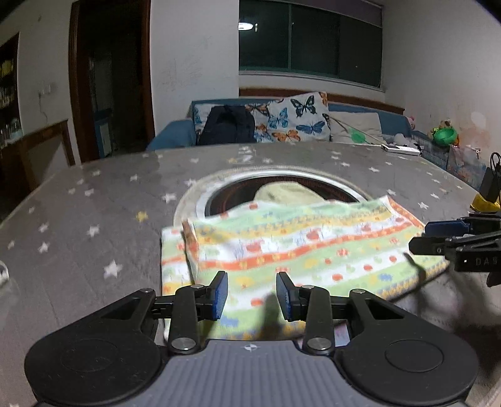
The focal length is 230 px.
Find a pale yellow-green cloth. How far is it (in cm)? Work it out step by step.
Position in the image: (288, 193)
Edge pixels: (255, 193), (316, 193)
Size in the image = 316 − 255 = 61 px
Physical size ≈ 9.0 cm
Distance = focal length × physical size / size in the image = 230 × 9.0 / 61 = 33.9 cm
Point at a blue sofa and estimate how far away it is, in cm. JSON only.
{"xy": [175, 135], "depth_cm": 127.6}
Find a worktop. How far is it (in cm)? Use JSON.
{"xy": [94, 200], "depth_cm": 33.9}
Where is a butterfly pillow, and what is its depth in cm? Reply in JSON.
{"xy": [297, 119], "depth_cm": 176.3}
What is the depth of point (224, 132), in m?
1.341
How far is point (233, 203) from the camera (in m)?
0.339
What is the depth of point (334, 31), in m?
2.077
